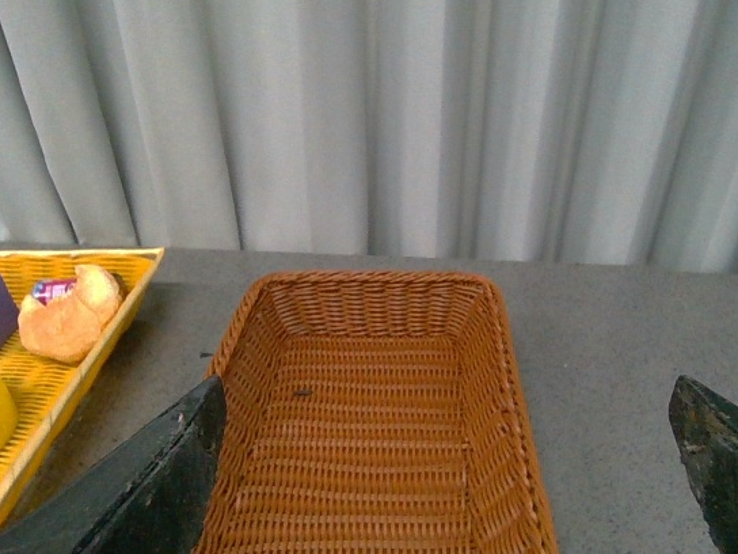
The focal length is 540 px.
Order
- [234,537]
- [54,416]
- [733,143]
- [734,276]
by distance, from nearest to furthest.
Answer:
[234,537] → [54,416] → [733,143] → [734,276]

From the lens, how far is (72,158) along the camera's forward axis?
66.4 centimetres

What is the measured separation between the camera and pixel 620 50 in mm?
581

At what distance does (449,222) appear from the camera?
2.319ft

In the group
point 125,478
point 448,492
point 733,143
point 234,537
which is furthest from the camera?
point 733,143

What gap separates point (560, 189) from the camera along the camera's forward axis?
68.8 cm

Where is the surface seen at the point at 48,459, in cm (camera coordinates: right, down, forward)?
(-25.8, 14.7, 44.6)

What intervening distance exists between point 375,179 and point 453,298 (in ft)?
0.75

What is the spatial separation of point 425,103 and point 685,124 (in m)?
0.32

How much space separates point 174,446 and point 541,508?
11.42 inches

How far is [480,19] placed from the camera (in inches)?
23.12

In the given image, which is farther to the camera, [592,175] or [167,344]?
[592,175]

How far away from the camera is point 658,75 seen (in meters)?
0.56

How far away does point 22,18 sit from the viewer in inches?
22.56

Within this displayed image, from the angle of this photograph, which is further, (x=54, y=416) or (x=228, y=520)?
(x=54, y=416)

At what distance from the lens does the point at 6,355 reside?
0.55 meters

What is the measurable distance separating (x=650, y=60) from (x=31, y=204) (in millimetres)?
773

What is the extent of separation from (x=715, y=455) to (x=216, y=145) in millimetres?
650

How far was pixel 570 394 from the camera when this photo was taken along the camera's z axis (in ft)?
1.60

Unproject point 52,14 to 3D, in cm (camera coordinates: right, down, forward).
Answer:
(-33.7, -28.0, 58.2)

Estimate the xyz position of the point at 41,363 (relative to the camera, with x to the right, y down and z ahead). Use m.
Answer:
(-0.318, 0.084, 0.537)

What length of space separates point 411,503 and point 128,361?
1.065ft

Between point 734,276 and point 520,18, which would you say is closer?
point 520,18
